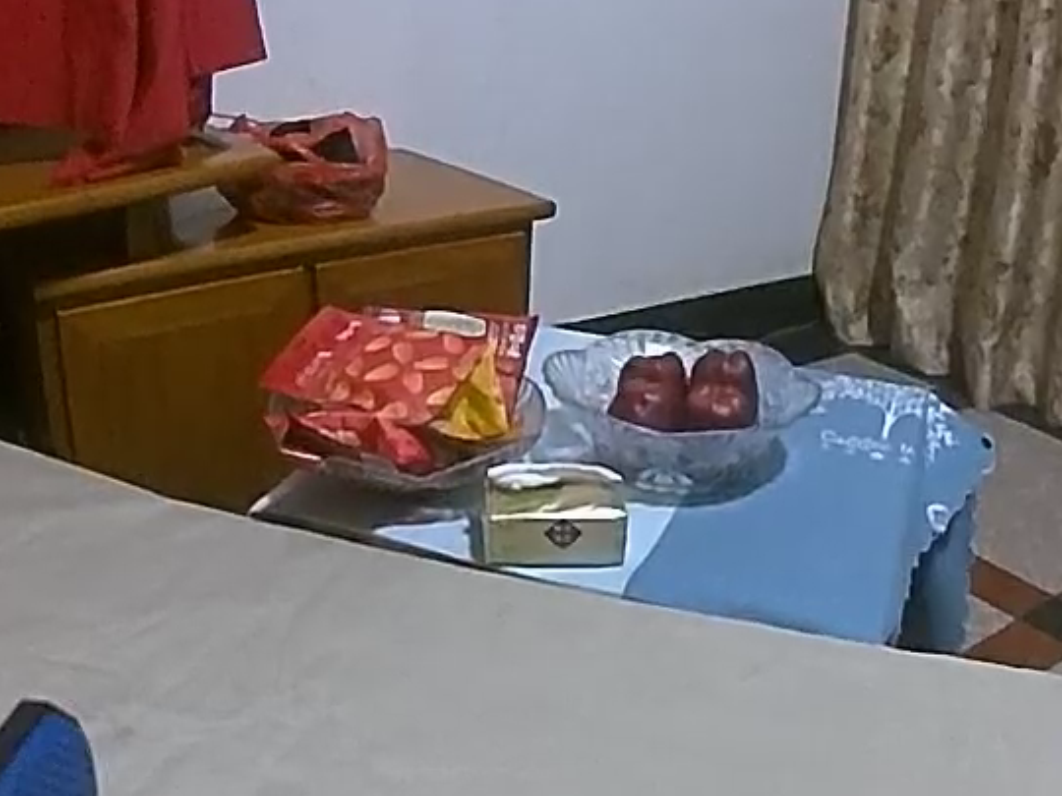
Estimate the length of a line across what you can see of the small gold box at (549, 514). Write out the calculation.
Physical size ≈ 12.3 cm
Edges: (478, 514), (626, 514)
Apparent size = 626 − 478 = 148 px
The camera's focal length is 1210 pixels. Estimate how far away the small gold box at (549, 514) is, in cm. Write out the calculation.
Depth = focal length × physical size / apparent size = 1210 × 12.3 / 148 = 100.6 cm
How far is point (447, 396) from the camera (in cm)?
111.5
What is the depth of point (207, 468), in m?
1.658
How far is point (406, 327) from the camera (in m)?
1.200
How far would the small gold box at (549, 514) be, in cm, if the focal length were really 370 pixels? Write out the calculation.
Depth = focal length × physical size / apparent size = 370 × 12.3 / 148 = 30.8 cm
